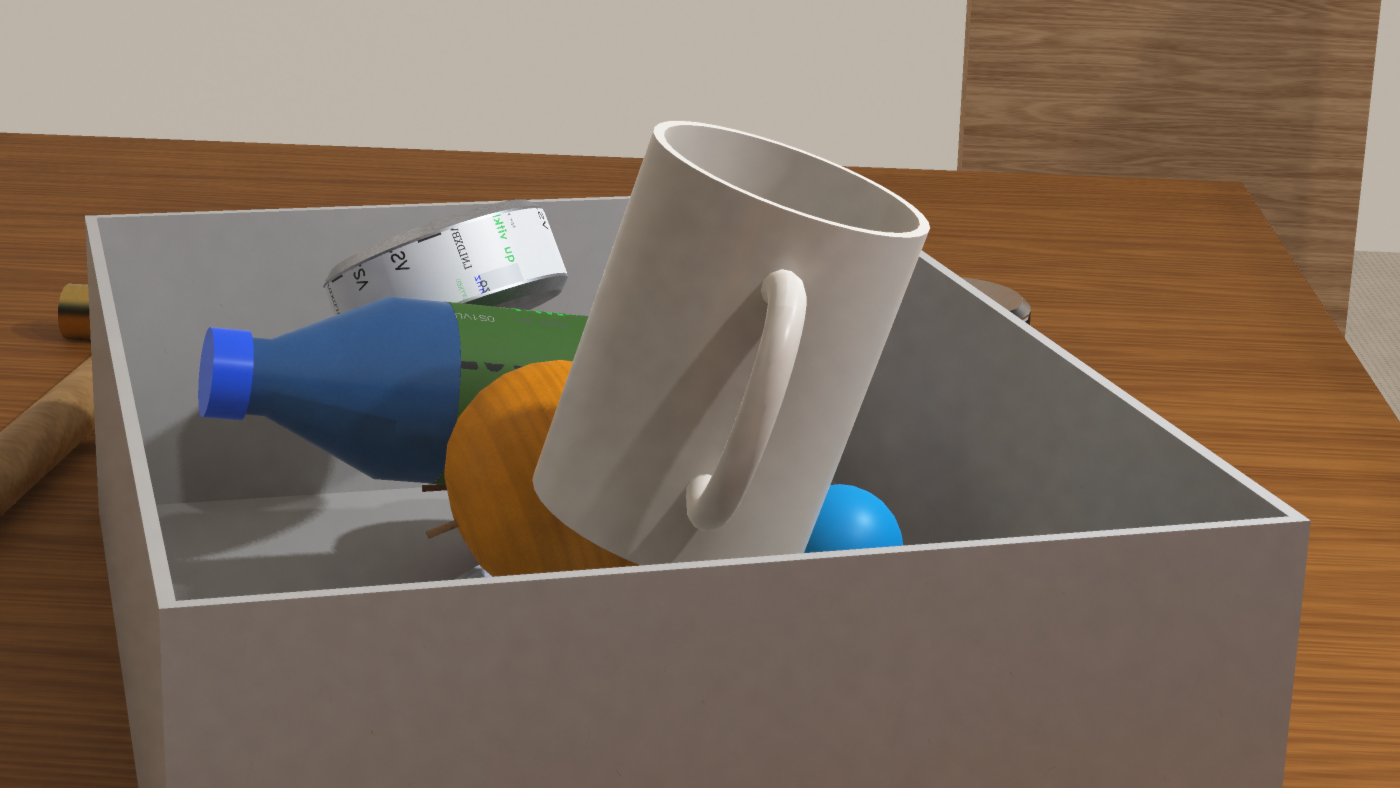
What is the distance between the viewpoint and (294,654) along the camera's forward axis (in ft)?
1.966

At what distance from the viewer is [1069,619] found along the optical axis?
25.78 inches

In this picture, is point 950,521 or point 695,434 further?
point 950,521

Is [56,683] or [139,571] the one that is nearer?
[139,571]

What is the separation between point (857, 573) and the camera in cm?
63.4

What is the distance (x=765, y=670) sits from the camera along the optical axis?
0.635m

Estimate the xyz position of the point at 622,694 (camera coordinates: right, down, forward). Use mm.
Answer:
(-19, 75, 626)

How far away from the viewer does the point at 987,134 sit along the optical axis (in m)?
2.060

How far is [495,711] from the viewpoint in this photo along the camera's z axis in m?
0.618

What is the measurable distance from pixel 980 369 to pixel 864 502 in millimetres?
131

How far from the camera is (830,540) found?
29.64 inches

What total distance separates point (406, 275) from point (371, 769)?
0.967ft

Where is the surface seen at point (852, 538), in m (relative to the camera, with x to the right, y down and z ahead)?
(0.046, 0.043, 0.753)

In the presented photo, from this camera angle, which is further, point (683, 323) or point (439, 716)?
point (683, 323)

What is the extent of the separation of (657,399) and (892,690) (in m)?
0.103

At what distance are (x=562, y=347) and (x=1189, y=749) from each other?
0.886ft

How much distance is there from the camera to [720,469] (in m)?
0.649
